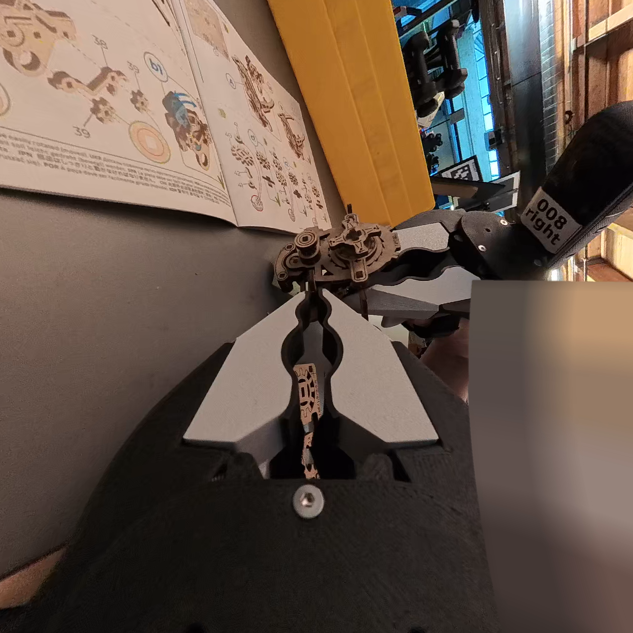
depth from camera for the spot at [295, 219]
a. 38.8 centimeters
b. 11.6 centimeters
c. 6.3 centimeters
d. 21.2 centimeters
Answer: d.
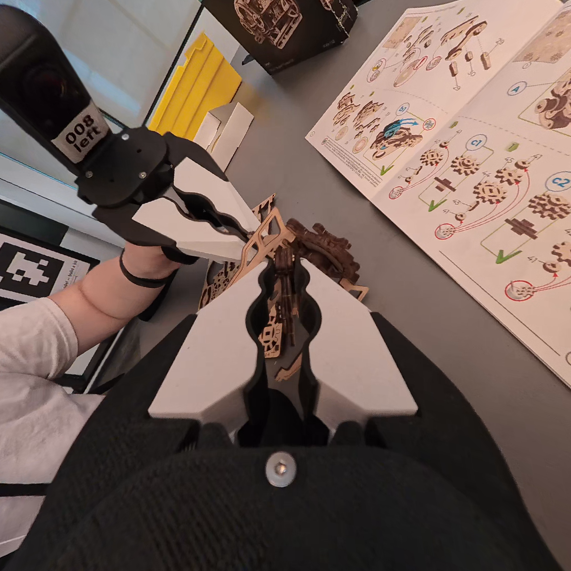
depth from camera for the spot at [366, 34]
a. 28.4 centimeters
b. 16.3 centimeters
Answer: a.
